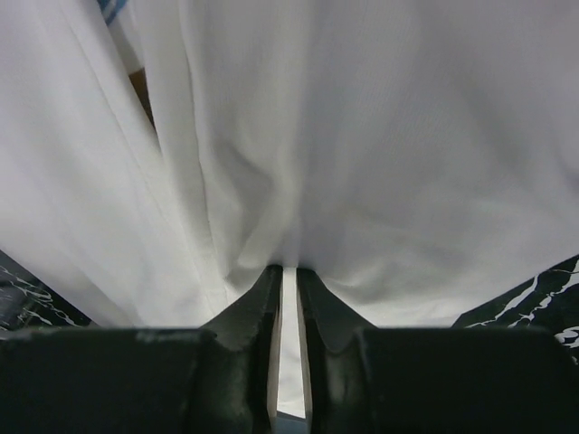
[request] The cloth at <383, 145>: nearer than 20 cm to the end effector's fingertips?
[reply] Yes
